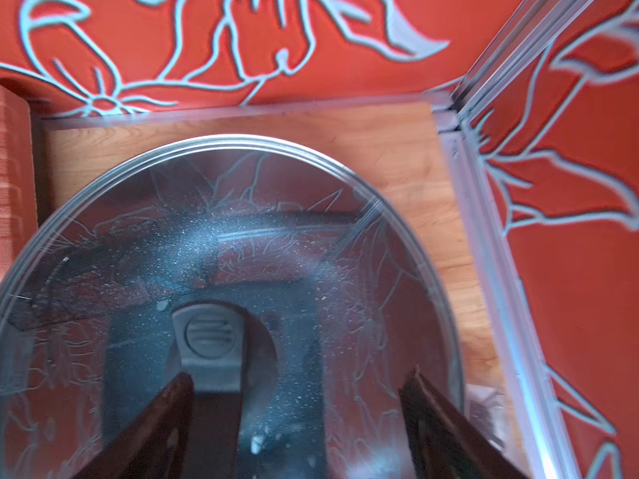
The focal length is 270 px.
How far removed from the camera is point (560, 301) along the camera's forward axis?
1.043 ft

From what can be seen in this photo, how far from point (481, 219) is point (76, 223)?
442 mm

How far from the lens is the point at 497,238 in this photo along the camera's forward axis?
377 millimetres

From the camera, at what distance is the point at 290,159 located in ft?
0.712

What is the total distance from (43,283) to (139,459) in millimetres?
186

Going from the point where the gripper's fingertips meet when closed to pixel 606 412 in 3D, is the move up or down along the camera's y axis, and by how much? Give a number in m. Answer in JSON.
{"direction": "down", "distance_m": 0.109}

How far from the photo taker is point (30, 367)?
6.46 inches

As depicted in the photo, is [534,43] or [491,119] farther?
[491,119]

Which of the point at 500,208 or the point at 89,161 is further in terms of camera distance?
the point at 500,208

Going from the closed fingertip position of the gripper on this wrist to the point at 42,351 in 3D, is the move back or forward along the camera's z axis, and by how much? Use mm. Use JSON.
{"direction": "forward", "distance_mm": 73}

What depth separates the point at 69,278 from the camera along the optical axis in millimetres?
180

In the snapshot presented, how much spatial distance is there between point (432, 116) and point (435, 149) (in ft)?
0.145

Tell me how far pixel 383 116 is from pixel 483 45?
0.132 m

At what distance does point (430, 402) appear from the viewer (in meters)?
0.080

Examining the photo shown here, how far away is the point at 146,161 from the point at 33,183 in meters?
0.139

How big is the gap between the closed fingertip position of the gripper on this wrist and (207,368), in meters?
0.054

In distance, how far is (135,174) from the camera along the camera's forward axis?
0.637 ft

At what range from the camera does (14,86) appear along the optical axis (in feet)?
0.825

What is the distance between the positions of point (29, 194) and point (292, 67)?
284mm

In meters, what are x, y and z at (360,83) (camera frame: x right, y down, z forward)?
(0.050, -0.184, 0.339)

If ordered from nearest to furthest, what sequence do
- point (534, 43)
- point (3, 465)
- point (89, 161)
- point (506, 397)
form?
point (3, 465), point (506, 397), point (89, 161), point (534, 43)

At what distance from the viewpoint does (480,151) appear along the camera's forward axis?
400 millimetres

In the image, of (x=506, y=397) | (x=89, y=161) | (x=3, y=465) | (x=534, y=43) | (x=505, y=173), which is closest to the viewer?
(x=3, y=465)

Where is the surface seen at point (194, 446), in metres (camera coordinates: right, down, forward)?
(-0.048, 0.074, 0.101)

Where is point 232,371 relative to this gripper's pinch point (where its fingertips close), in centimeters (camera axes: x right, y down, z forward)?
(-3.5, 1.0, 2.9)

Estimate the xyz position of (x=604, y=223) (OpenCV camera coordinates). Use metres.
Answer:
(0.262, -0.014, 0.269)

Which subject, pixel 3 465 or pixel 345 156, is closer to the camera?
pixel 3 465
